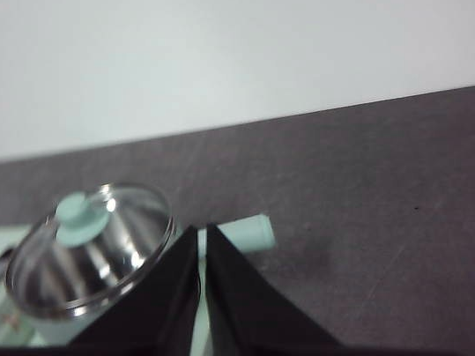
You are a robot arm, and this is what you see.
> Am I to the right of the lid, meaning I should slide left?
yes
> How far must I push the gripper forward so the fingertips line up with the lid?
about 18.7 centimeters
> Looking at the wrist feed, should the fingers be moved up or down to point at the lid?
down
